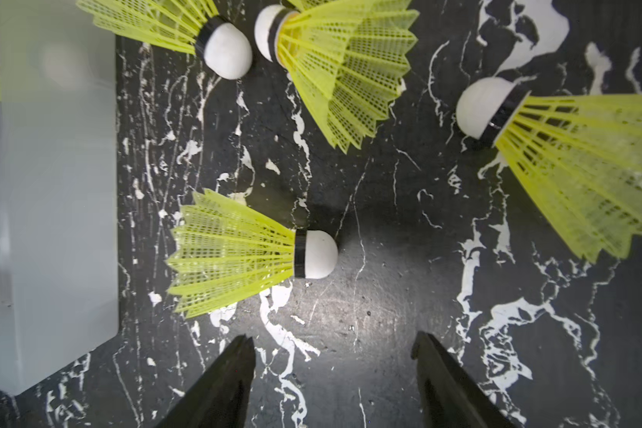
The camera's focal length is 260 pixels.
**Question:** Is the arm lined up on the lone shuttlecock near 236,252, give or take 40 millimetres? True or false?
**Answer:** False.

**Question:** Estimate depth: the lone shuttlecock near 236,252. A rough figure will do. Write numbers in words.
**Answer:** One hundred thirty-four millimetres.

